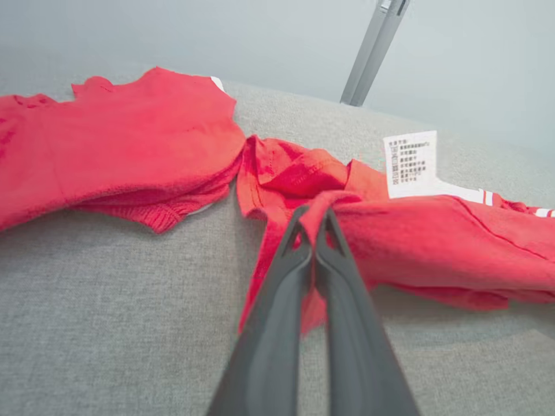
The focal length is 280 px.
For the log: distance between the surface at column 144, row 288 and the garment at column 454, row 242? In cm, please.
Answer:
17.6 centimetres
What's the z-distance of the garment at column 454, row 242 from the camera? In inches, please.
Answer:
5.3 inches
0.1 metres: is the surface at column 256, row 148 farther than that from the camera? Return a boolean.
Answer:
True
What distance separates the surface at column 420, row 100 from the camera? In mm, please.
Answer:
757 millimetres
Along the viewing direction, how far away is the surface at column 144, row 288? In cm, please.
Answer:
17.6 centimetres
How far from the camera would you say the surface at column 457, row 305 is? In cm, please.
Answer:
20.0 centimetres
